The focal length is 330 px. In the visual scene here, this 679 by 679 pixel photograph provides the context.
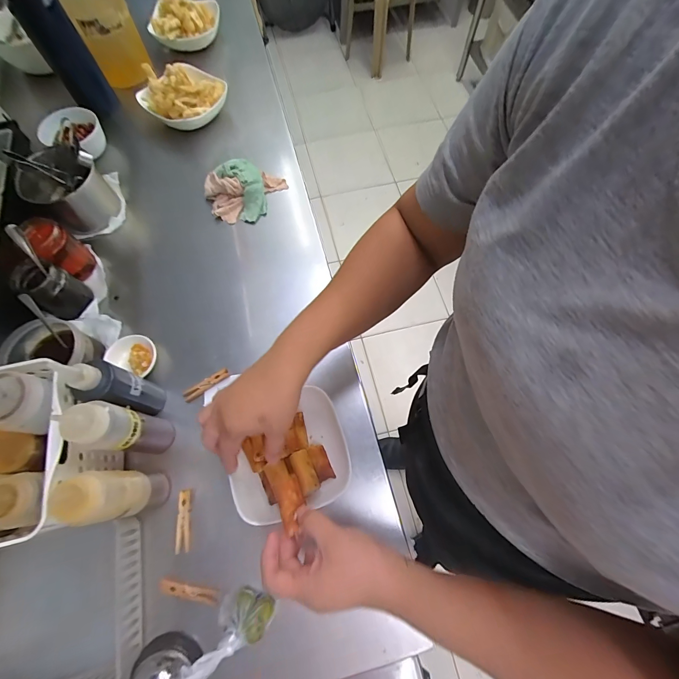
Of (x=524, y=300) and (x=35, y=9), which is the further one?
(x=35, y=9)

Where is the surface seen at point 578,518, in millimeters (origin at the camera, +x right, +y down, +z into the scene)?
(117, 88, 164)

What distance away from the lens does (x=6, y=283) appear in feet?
1.563

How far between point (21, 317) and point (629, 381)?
0.697 m

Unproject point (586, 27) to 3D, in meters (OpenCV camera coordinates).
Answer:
(0.119, -0.150, 0.161)

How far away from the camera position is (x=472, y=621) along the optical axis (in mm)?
265

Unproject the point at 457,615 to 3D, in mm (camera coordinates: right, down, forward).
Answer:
(95, 222, 269)

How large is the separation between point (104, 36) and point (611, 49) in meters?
0.884

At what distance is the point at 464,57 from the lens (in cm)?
194.1

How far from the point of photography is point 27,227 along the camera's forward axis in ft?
1.597

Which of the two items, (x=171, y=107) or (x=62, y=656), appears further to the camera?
(x=171, y=107)

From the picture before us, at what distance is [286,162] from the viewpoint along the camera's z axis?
1.391 metres

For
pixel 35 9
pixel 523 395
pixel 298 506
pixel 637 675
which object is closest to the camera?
pixel 523 395

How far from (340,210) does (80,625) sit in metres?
1.696

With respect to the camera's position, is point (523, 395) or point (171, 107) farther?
point (171, 107)

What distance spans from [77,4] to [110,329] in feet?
1.944

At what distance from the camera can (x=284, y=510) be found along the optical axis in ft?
1.114

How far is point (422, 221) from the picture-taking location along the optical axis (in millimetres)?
386

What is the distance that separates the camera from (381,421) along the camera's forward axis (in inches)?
51.67

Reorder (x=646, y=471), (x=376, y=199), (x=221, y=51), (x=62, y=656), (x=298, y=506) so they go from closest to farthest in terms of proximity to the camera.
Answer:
1. (x=646, y=471)
2. (x=298, y=506)
3. (x=62, y=656)
4. (x=221, y=51)
5. (x=376, y=199)

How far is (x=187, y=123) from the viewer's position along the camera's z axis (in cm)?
64.2

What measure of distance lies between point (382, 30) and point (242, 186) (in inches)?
76.97

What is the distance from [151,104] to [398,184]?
55.95 inches
